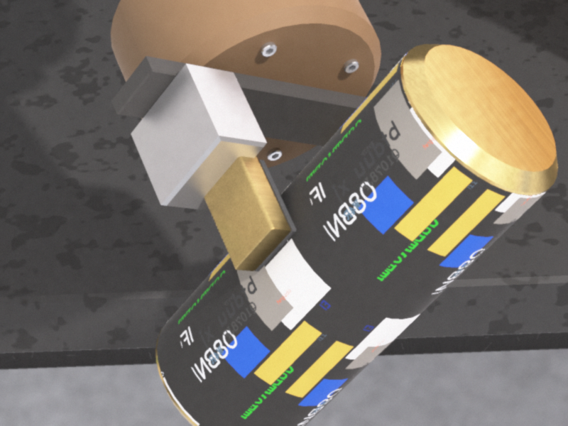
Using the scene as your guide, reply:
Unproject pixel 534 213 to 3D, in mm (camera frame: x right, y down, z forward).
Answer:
(101, 0, 673)

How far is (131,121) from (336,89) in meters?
0.23

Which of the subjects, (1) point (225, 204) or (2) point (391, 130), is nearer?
(2) point (391, 130)

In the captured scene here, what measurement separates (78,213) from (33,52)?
13.4 cm

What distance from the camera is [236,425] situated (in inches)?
19.45

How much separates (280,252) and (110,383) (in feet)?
4.42

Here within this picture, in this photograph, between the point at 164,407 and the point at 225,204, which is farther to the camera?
the point at 164,407

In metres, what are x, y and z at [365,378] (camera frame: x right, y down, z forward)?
(0.087, 0.176, 1.777)

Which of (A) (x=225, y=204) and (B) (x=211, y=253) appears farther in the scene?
(B) (x=211, y=253)

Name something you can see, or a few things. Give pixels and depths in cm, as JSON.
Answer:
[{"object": "can", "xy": [362, 242], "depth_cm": 45.0}]

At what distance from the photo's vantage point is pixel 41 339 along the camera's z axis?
65.9 centimetres

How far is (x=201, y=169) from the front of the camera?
468 mm

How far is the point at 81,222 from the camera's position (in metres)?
0.68

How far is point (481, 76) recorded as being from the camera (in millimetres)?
457

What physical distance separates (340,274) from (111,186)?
263 millimetres

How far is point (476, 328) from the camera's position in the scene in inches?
25.76

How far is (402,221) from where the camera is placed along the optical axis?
0.44m

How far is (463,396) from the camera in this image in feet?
5.73
